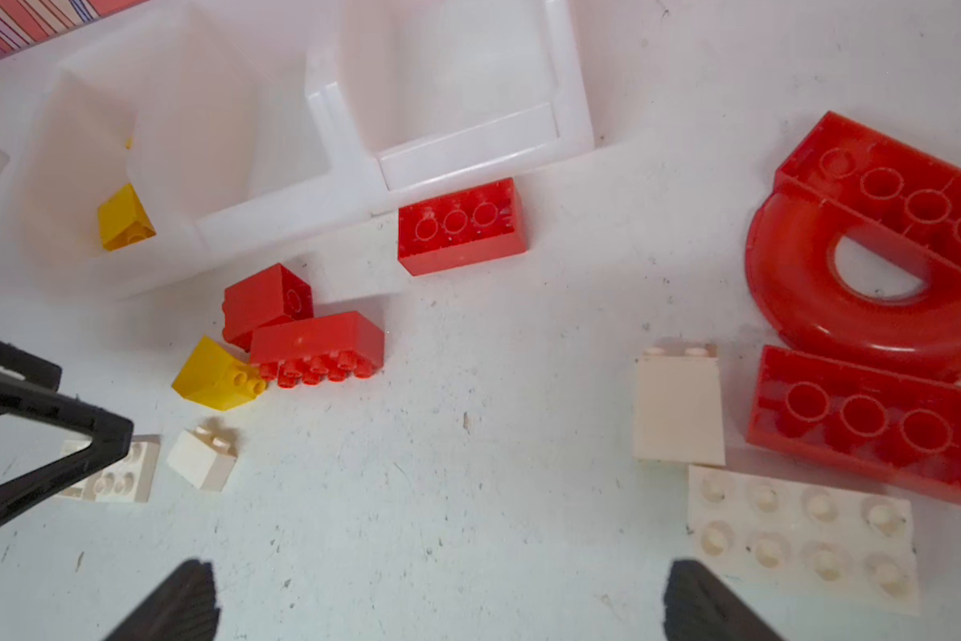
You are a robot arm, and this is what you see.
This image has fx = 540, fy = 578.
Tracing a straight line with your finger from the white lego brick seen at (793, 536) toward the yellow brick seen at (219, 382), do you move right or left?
left
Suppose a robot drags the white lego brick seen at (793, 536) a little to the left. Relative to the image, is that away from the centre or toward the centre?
toward the centre
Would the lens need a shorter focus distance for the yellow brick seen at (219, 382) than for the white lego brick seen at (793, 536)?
no
